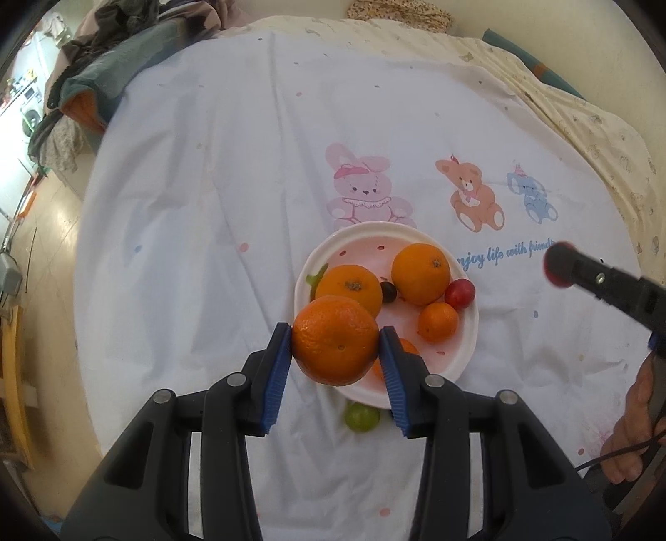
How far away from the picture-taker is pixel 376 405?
19.9cm

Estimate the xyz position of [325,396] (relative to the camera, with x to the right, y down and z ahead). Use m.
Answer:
(-0.008, 0.120, 0.216)

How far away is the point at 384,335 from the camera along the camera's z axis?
0.110m

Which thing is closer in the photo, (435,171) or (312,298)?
(312,298)

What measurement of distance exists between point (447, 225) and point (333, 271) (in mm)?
179

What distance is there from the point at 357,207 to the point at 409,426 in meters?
0.275

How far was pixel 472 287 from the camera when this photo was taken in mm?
248

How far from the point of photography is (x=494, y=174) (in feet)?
1.200

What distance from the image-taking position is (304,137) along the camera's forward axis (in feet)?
1.097

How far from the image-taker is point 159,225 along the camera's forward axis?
0.815ft

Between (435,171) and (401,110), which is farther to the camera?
(401,110)

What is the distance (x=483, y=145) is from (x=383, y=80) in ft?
0.849

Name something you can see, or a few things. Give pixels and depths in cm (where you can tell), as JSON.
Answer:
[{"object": "red fruit", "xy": [460, 293], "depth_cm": 24.5}, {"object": "white cloth", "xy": [207, 207], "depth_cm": 26.8}, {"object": "floor", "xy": [45, 258]}, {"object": "small mandarin", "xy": [437, 321], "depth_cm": 23.1}, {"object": "green grape", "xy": [361, 416], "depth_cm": 19.9}, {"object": "white plate", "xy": [468, 333], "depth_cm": 24.5}]

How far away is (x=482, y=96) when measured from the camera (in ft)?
1.647

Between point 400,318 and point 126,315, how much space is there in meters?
0.293

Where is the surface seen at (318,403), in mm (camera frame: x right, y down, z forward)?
(-15, 125, 212)

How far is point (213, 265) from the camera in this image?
24.0cm

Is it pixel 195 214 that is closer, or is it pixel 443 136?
pixel 195 214
